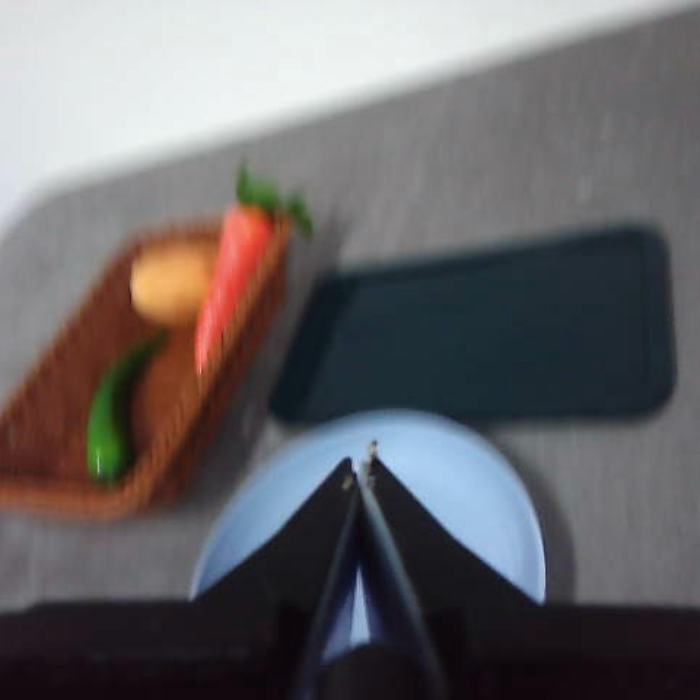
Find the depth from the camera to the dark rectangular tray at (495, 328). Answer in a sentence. The camera is separated from the dark rectangular tray at (495, 328) by 44.2 centimeters.
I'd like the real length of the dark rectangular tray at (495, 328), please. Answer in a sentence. A ruler laid along the dark rectangular tray at (495, 328) would read about 27.0 centimeters.
